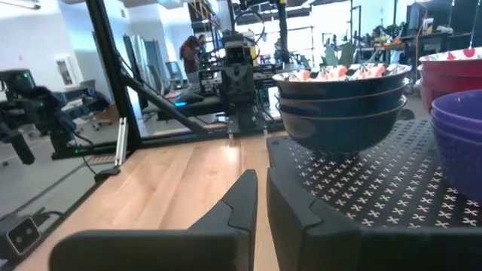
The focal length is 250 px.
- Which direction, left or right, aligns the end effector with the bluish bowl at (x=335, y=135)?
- Right
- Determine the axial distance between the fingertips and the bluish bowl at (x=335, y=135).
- About 4.1 inches
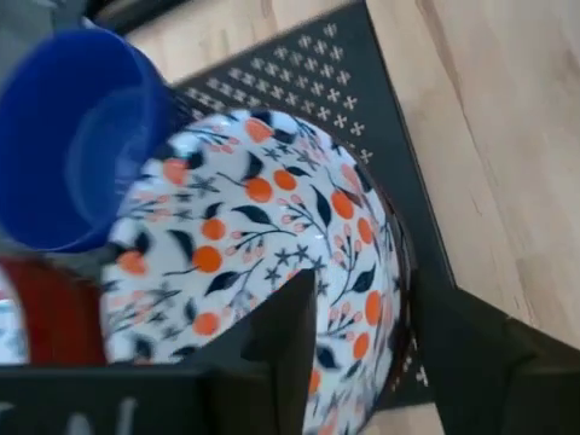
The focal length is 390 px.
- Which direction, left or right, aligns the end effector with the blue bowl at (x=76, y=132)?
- Left
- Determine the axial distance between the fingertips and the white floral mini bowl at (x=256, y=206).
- About 1.9 inches
